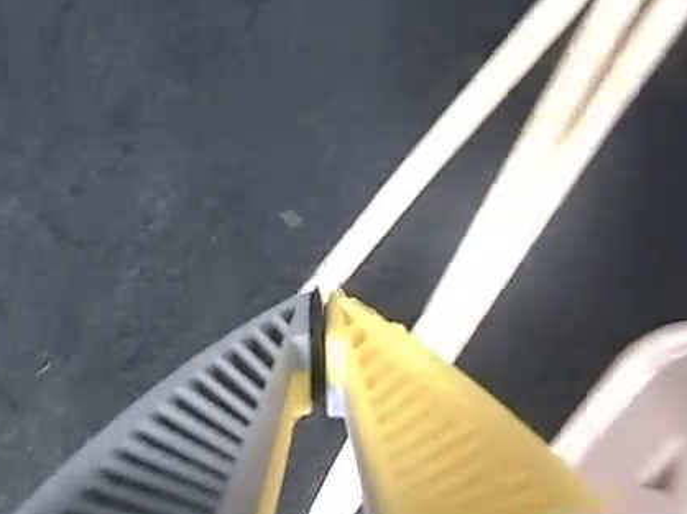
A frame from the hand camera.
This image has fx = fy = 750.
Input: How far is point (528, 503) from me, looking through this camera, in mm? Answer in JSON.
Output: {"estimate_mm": 88}
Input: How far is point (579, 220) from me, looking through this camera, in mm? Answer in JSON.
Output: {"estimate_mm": 152}
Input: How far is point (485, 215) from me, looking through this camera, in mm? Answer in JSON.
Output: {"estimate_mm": 152}
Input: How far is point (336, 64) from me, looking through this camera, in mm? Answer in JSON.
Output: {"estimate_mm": 134}
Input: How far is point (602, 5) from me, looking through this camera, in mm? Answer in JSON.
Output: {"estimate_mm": 126}
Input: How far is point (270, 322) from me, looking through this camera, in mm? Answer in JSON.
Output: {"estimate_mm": 122}
